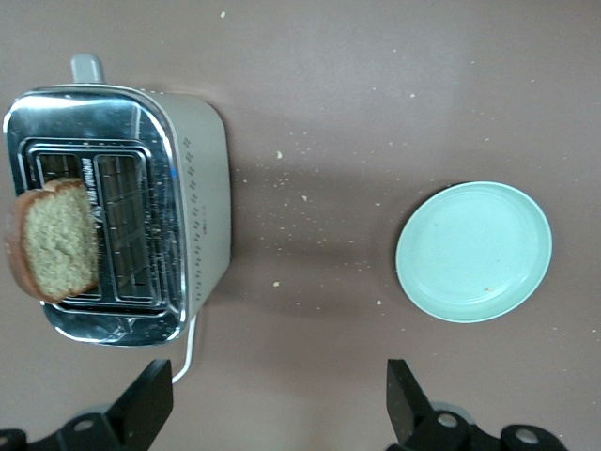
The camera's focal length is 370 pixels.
Suppose the image is mirrored across its horizontal midline. Is the toaster then right or left of centre?

Left.

The blue plate near 474,246 would end up on which side, right or left, if the picture were turned through 180°?

Left.

